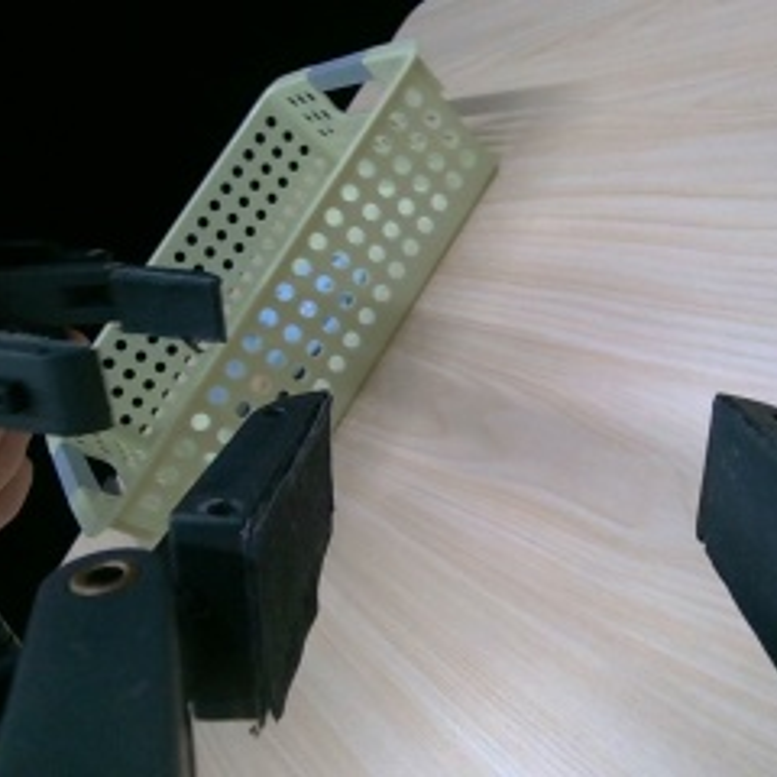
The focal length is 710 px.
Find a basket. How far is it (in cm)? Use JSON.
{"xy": [328, 208], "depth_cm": 35.1}
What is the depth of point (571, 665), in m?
0.23
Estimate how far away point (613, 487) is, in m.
0.25
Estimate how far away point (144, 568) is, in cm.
6.7
